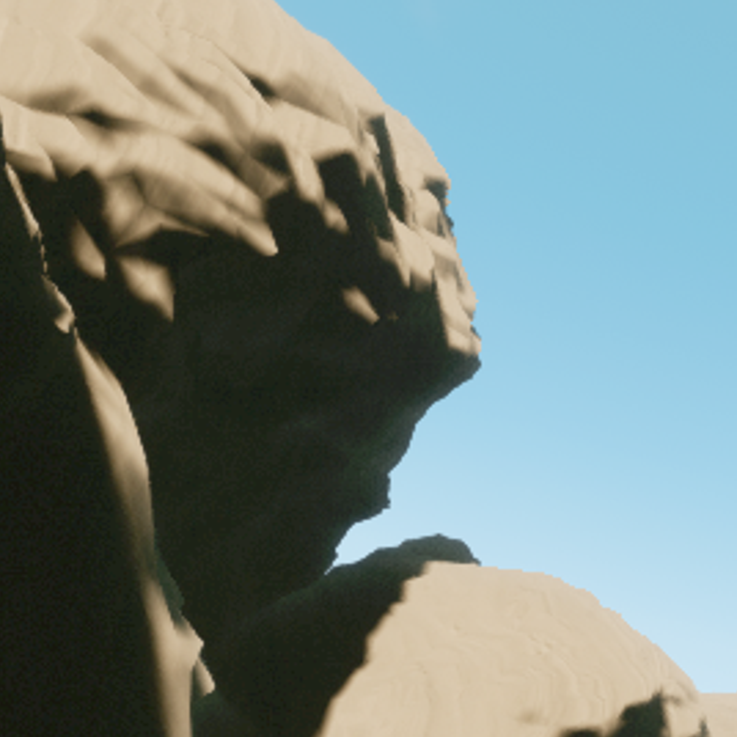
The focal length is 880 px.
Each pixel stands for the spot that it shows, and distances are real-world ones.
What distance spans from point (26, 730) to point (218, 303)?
1490cm

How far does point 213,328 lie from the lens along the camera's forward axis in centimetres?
3128

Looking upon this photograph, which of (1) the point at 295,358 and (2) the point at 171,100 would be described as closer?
(2) the point at 171,100

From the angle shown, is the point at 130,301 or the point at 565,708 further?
the point at 565,708

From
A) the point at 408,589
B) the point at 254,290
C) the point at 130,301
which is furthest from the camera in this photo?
the point at 408,589

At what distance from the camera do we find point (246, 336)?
32336 mm

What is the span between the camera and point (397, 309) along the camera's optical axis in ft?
133

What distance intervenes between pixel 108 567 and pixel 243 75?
1806 centimetres

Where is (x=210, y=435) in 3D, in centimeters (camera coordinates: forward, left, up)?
(3120, 515, -248)

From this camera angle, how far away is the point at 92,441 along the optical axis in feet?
73.2

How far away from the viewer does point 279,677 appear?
96.6 ft

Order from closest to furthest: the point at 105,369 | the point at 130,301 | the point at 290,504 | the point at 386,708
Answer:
the point at 105,369 → the point at 130,301 → the point at 386,708 → the point at 290,504

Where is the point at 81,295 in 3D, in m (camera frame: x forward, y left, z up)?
(24.73, 7.18, 1.68)

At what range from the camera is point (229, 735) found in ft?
85.2

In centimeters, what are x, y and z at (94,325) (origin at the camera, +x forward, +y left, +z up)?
(2472, 688, 91)

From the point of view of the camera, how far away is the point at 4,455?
20.9 meters

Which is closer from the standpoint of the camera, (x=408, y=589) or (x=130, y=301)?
(x=130, y=301)

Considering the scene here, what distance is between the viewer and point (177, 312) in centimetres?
2764

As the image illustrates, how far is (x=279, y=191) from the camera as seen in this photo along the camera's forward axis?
1234 inches

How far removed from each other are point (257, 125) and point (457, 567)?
60.7 feet

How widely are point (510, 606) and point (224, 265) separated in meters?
16.6

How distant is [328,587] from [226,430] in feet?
23.0

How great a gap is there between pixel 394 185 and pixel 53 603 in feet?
100
